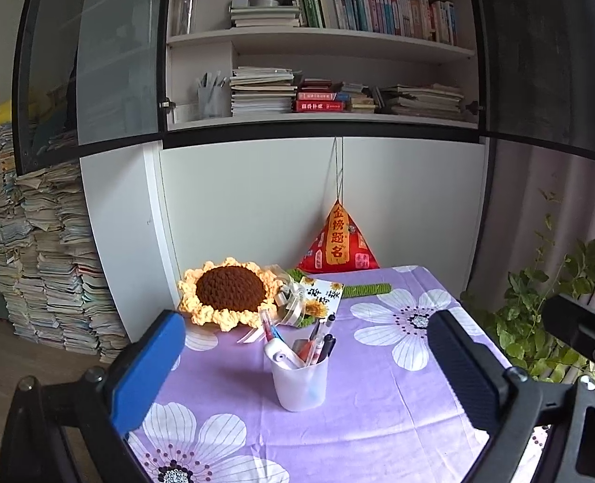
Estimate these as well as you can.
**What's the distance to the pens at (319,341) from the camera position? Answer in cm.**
30

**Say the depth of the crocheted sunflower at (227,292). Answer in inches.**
20

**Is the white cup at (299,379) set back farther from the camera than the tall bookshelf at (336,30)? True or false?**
false

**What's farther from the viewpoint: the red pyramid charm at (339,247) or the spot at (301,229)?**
spot at (301,229)

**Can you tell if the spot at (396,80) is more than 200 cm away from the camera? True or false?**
false

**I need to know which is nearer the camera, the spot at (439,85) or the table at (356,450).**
table at (356,450)

